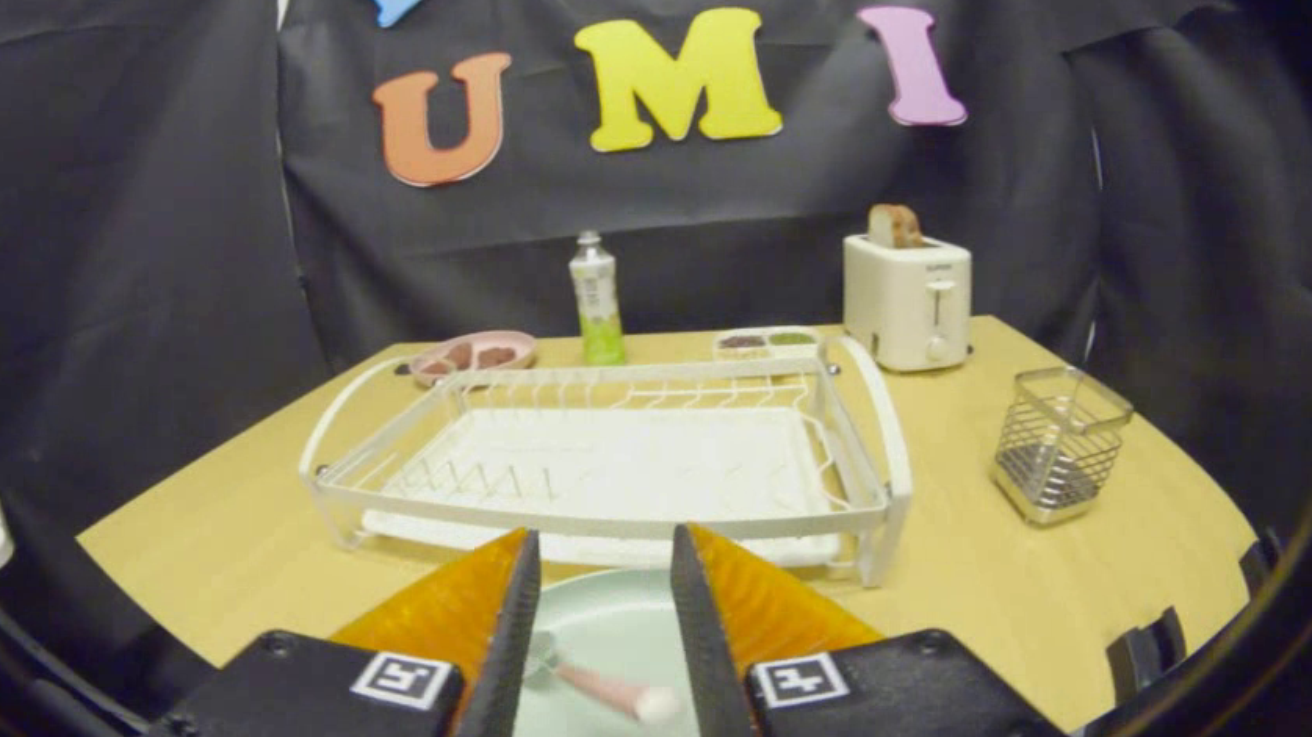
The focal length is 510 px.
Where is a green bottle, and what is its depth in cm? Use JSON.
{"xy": [595, 301], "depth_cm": 68.4}
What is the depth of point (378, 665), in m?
0.062
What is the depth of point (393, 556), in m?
0.330
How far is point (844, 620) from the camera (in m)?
0.084
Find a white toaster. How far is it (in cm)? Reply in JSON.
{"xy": [908, 301], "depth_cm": 52.7}
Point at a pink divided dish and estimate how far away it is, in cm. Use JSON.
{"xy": [475, 354], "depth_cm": 78.8}
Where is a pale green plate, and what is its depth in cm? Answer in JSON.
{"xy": [608, 637], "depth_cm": 24.0}
